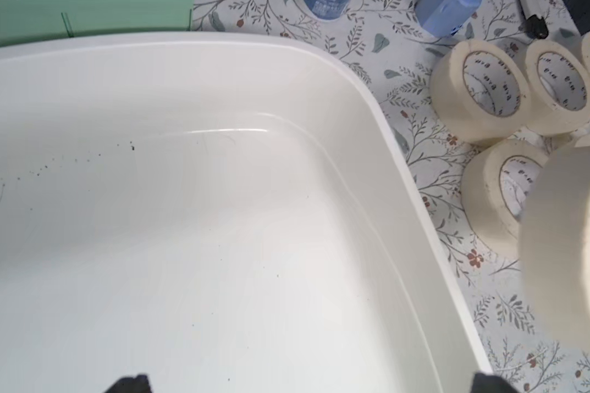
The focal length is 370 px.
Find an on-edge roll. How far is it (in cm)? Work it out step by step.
Location: (498, 177)
Opposite edges: (482, 241), (513, 139)
Apparent size = √((513 - 482)² + (241 - 139)²) = 107 px
True size ≈ 10.9 cm
Depth = focal length · true size / apparent size = 370 · 10.9 / 107 = 37.7 cm
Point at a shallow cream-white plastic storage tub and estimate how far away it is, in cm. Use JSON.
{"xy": [59, 216], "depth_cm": 26.7}
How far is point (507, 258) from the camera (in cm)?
39.3
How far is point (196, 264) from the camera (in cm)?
28.7
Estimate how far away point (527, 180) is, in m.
0.39
